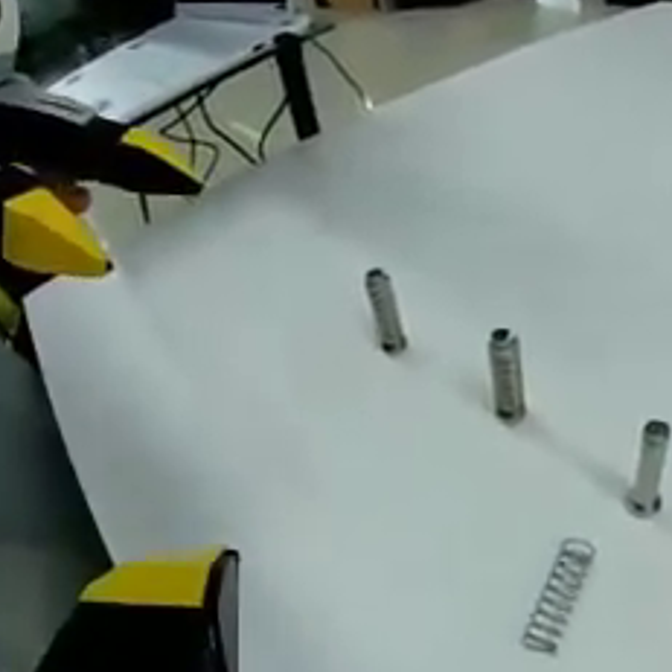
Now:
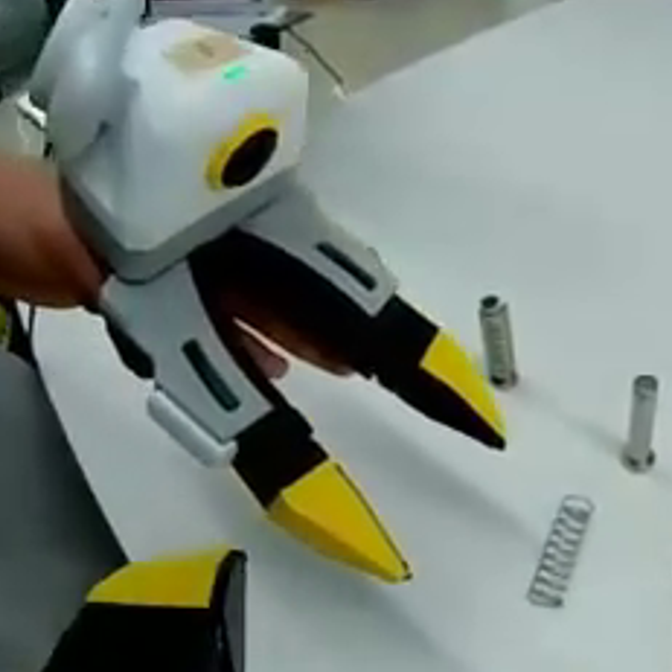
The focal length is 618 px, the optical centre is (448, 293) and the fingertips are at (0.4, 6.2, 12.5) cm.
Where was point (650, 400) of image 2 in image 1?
[660, 446]
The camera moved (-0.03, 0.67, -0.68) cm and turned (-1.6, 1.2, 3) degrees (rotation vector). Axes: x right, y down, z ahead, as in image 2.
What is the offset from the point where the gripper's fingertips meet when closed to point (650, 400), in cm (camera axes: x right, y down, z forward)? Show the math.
Match in image 1: (660, 446)
Lens distortion: too large to triangulate
Estimated depth: about 25.3 cm
Right of the camera: about 8.7 cm
Down from the camera: about 4.6 cm
From the fingertips = (right, down, depth) - fingertips = (8.7, 4.6, 25.3) - (0.4, 6.2, 12.5) = (8.3, -1.6, 12.8) cm
Between the fingers? no
